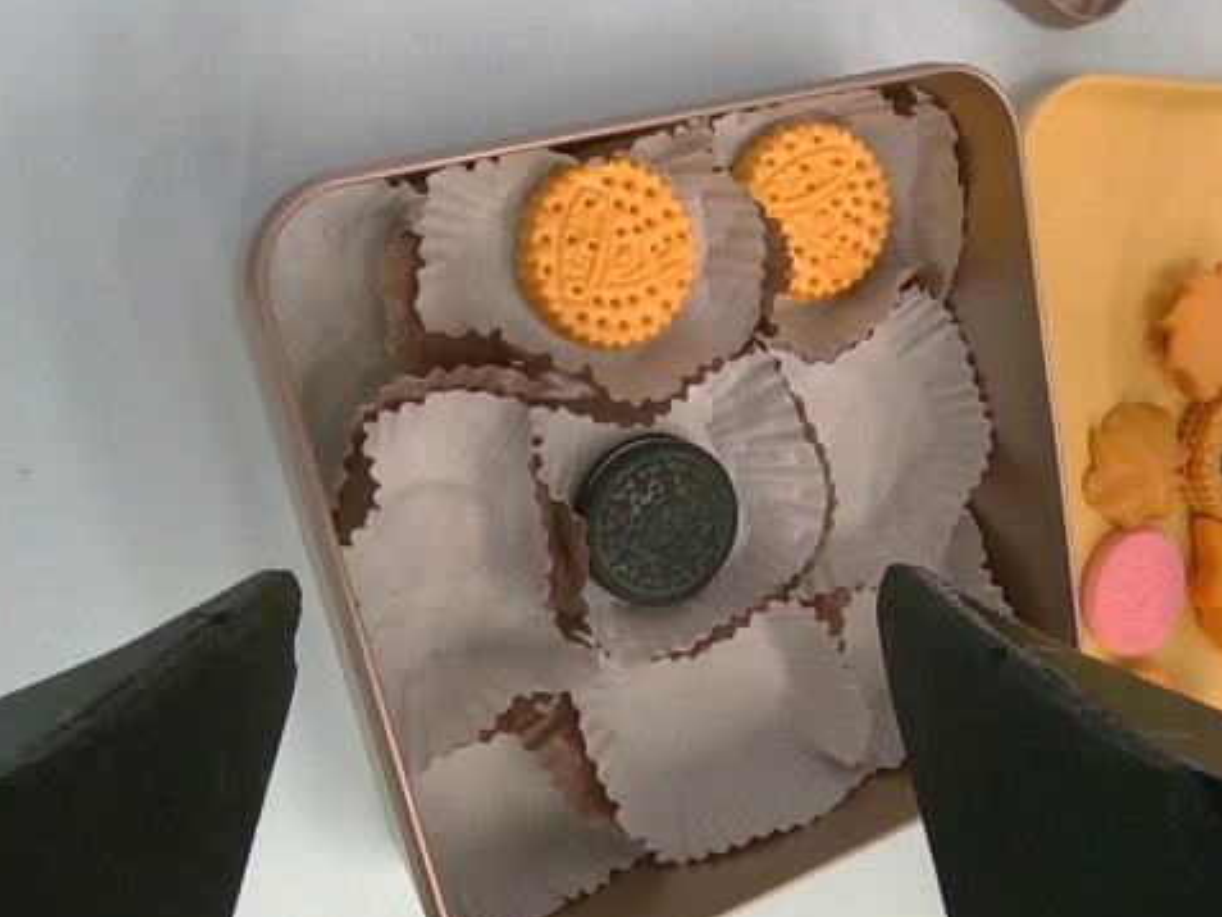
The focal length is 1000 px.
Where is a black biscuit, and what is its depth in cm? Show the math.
Position in the image: (659, 516)
Endpoints: (657, 434), (657, 605)
Size in the image = 605 - 434 = 171 px
Actual size ≈ 4.6 cm
Depth = focal length · actual size / size in the image = 1000 · 4.6 / 171 = 26.9 cm
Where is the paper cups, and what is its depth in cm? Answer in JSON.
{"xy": [731, 733], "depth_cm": 28.9}
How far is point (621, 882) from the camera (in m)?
0.257
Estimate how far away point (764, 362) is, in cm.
26.2
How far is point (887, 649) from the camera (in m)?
0.146
